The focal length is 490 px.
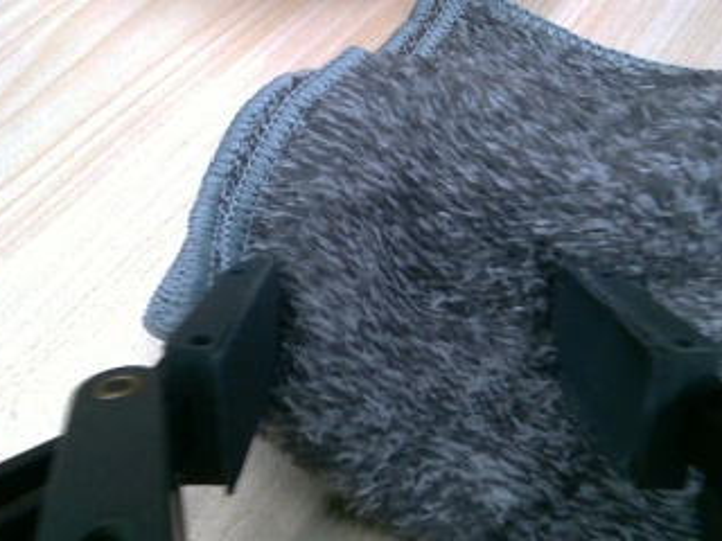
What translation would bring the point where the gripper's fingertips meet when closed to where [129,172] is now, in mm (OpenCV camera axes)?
(-75, -33, 20)

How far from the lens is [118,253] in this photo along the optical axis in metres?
0.122

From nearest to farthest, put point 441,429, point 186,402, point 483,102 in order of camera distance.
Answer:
point 186,402 < point 441,429 < point 483,102

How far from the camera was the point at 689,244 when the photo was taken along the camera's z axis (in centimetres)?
9.4

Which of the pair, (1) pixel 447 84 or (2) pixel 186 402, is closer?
(2) pixel 186 402

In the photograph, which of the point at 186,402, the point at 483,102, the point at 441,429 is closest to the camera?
the point at 186,402

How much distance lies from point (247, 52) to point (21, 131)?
68 mm

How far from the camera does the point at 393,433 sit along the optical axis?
85mm

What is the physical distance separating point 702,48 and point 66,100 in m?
0.193

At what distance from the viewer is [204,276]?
0.100 metres

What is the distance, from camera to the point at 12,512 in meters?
0.055

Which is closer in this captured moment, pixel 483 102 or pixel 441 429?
pixel 441 429

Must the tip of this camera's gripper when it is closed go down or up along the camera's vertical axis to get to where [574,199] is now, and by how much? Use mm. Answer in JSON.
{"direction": "up", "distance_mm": 21}

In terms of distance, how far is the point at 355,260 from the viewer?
9.6 centimetres

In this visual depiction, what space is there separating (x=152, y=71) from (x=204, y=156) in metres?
0.039

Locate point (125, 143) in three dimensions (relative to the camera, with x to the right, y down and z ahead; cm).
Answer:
(-6.6, -3.5, 13.7)

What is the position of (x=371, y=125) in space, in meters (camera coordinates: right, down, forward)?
(0.002, -0.032, 0.106)

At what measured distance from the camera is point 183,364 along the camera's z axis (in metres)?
0.064

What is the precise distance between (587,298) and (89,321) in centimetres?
10.7

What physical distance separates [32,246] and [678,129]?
0.517ft

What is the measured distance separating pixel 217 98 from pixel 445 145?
2.97 inches

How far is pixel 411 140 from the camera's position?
104mm

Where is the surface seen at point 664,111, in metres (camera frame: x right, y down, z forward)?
(0.070, -0.037, 0.110)

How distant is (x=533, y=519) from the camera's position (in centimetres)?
7.9

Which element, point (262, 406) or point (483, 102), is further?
point (483, 102)

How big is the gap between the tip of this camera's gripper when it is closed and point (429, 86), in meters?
0.049

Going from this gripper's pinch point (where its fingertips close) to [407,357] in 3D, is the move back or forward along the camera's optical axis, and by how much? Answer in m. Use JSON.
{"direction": "back", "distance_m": 0.021}
